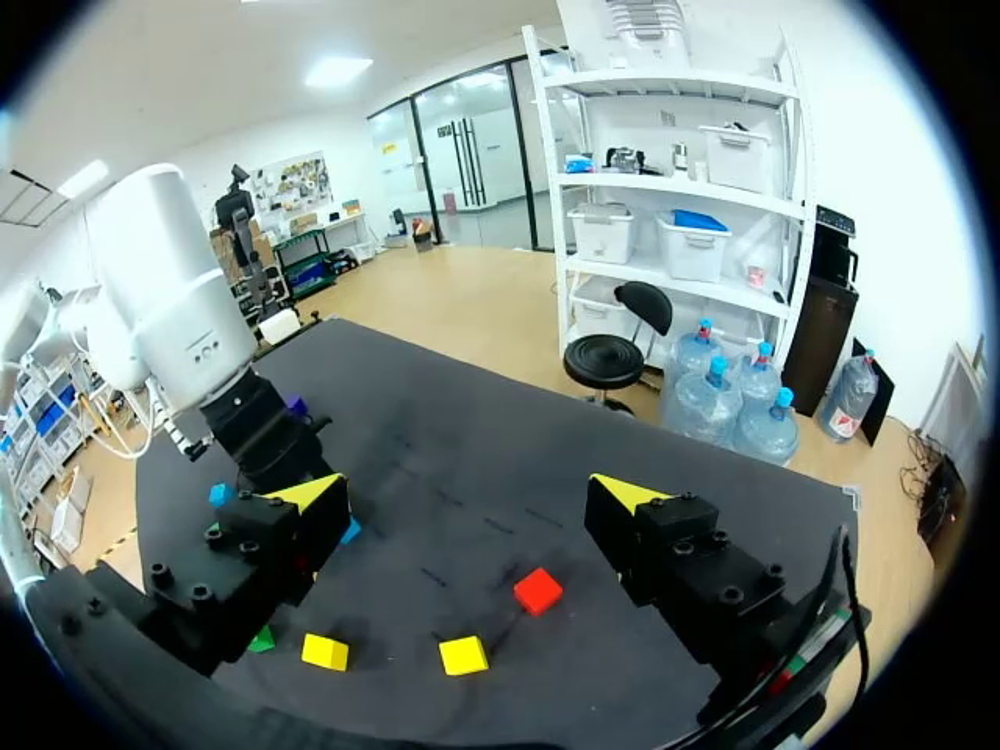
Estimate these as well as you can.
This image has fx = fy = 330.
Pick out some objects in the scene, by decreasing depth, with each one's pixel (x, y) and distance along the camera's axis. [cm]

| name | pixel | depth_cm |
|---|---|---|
| clear plastic storage bin | [597, 311] | 147.3 |
| clear plastic storage bin | [603, 233] | 126.5 |
| white storage shelf | [646, 267] | 123.5 |
| black stool | [603, 363] | 112.2 |
| clear plastic storage bin | [688, 253] | 103.5 |
| large plastic water bottle | [692, 352] | 102.2 |
| large plastic water bottle | [703, 407] | 85.3 |
| white storage shelf | [735, 196] | 80.9 |
| blue cube | [222, 492] | 33.3 |
| red cube | [539, 589] | 22.1 |

